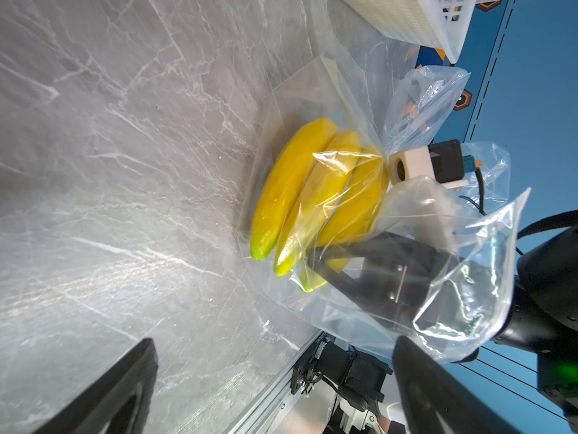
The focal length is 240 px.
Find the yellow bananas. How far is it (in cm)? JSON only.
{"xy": [286, 188], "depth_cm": 19.8}
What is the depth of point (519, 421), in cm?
62.1
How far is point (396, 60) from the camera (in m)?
0.457
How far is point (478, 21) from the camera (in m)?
0.559
